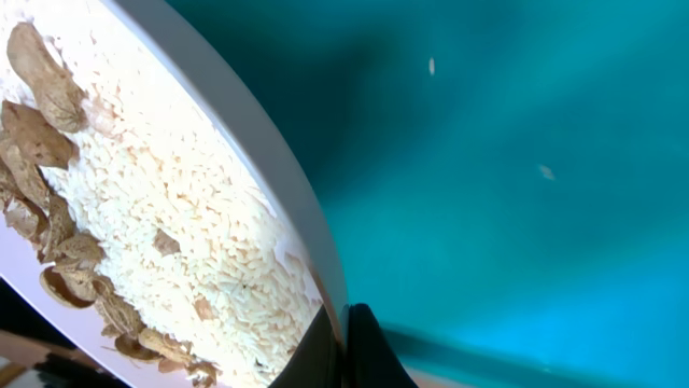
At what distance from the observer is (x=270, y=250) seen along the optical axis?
0.109m

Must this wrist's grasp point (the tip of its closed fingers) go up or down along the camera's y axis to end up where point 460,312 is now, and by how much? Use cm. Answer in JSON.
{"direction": "down", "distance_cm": 3.0}

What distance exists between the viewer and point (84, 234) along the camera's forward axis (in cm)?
14.0

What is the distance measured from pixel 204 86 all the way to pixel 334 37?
0.097m

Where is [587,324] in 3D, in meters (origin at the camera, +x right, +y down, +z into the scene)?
(0.119, 0.064, 0.170)

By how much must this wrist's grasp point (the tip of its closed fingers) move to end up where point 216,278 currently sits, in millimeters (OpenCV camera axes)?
(-46, -3, 32)

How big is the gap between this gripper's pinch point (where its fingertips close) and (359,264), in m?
0.104

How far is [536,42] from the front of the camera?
0.127 metres

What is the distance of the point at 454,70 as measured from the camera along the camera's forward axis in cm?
13.9

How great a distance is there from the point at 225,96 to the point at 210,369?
128mm

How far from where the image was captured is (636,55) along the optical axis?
119 millimetres

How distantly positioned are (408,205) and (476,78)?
0.214ft

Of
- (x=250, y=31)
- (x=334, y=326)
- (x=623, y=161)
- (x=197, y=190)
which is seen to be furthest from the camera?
(x=250, y=31)

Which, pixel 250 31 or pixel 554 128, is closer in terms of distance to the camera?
pixel 554 128

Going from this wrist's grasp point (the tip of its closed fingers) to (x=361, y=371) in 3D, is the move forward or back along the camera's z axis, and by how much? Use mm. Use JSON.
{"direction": "back", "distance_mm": 35}

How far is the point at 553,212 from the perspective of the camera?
15.1 cm

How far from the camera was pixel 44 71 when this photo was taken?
10.7cm

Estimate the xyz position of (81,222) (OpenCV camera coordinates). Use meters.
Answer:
(-0.105, 0.011, 0.138)

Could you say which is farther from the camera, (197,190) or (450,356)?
(450,356)

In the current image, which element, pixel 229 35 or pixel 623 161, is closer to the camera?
pixel 623 161

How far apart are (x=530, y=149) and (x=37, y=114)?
182 mm

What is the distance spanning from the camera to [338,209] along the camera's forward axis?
0.187m

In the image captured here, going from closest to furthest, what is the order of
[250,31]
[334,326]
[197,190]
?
[334,326] < [197,190] < [250,31]

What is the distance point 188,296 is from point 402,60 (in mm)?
128

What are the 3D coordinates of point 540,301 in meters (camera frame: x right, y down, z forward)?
(0.097, 0.053, 0.172)

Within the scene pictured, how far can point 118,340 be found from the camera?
0.158 meters

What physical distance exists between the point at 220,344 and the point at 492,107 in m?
0.147
